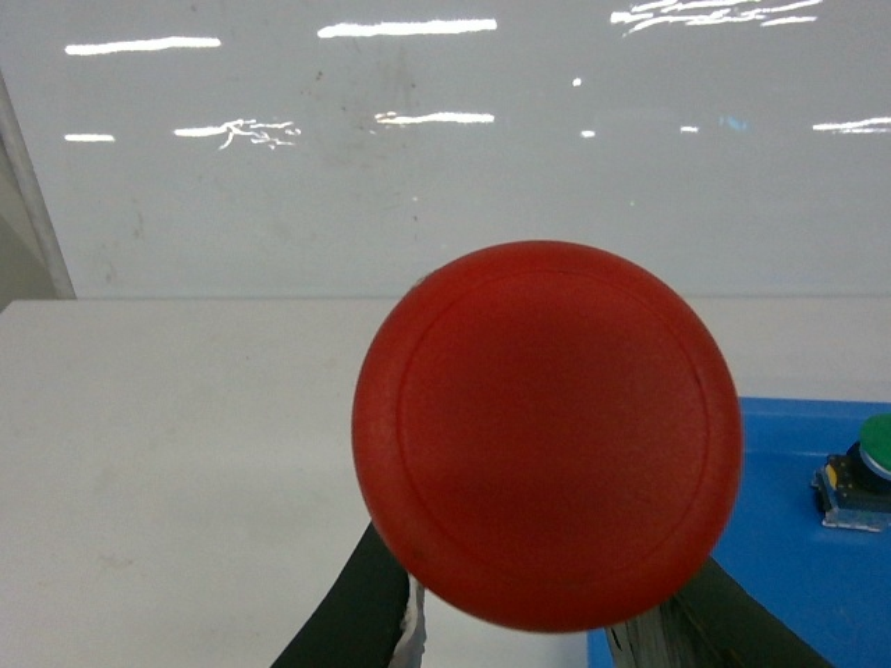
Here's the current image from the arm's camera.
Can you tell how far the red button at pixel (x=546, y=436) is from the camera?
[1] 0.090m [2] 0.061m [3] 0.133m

2

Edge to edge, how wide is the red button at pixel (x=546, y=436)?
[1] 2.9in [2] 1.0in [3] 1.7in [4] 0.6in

3

